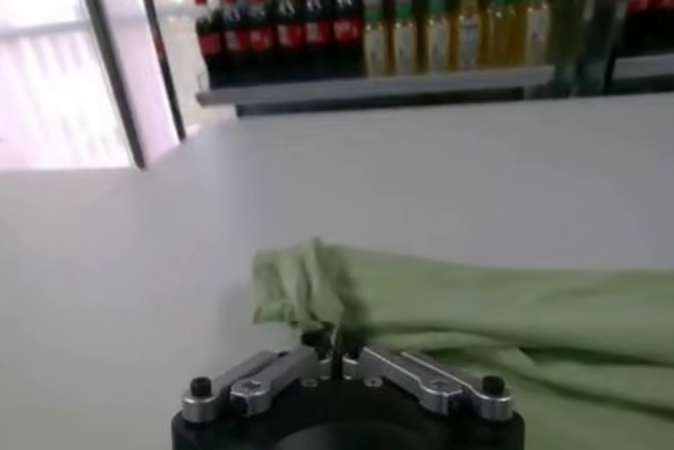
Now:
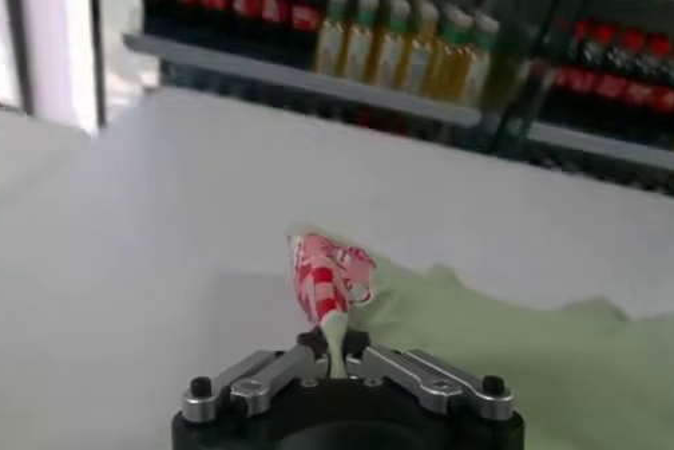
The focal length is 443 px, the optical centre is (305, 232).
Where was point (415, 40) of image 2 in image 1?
[460, 15]
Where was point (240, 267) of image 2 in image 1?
[251, 243]
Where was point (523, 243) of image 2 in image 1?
[560, 172]
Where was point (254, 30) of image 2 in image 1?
[302, 55]
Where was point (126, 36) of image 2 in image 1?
[198, 96]
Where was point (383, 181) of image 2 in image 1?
[405, 149]
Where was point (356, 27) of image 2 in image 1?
[398, 22]
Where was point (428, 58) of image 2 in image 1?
[479, 28]
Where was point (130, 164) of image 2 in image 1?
[172, 184]
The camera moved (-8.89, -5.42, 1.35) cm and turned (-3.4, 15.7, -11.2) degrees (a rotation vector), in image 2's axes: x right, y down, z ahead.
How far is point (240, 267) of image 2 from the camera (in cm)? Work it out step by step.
Same point in image 1: (251, 243)
Lens distortion: small
Corrected for the turn = (251, 243) rotated by (3.4, -15.7, 11.2) degrees = (122, 192)
Shift in x = 122 - 240 = -118 px
Pixels from centre = 122 - 305 = -183 px
Depth = (focal length * move right - pixels from centre * move ahead) / shift = (443 * (-8.89) - (-183) * 1.35) / (-118) = (-3938.27 - (-247.05)) / (-118) = -3691.22 / (-118) = 31.3 cm
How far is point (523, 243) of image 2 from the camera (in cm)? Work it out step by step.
Same point in image 1: (560, 172)
Lens distortion: small
Corrected for the turn = (560, 172) rotated by (3.4, -15.7, 11.2) degrees = (427, 188)
Shift in x = 427 - 523 = -96 px
Pixels from centre = 427 - 305 = 122 px
Depth = (focal length * move right - pixels from centre * move ahead) / shift = (443 * (-8.89) - 122 * 1.35) / (-96) = (-3938.27 - 164.7) / (-96) = -4102.97 / (-96) = 42.7 cm
